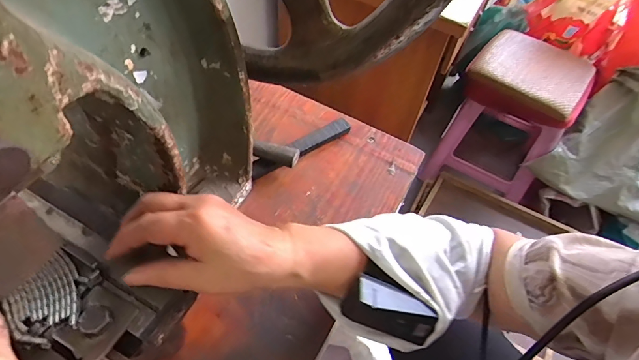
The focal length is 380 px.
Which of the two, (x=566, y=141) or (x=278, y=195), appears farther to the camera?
(x=566, y=141)

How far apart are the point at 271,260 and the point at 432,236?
0.473 ft

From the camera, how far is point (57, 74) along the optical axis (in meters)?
0.177

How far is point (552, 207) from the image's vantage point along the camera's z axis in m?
1.202

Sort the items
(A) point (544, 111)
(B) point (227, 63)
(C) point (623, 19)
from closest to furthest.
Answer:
(B) point (227, 63)
(A) point (544, 111)
(C) point (623, 19)

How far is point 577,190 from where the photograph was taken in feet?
3.624

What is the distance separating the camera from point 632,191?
1081 millimetres

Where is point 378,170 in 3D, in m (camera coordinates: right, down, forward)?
(0.075, -0.012, 0.486)

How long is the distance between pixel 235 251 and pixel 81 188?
0.179 m

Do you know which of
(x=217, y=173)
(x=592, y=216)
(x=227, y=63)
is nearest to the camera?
(x=227, y=63)

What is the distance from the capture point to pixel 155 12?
0.938 feet

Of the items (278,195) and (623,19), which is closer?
(278,195)

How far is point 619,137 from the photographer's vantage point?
1147mm

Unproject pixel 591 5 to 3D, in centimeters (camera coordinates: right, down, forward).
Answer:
(91.1, -58.4, 128.8)

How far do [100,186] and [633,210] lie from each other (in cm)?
131.6

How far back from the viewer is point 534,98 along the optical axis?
105.0 cm

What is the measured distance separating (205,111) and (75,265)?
0.184 m

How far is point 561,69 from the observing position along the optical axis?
1112mm

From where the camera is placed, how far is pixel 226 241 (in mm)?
258

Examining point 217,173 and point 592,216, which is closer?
point 217,173

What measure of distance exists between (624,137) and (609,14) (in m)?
0.496

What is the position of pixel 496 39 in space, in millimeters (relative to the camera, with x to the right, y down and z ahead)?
(561, -446, 1220)

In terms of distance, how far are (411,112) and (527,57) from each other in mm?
514
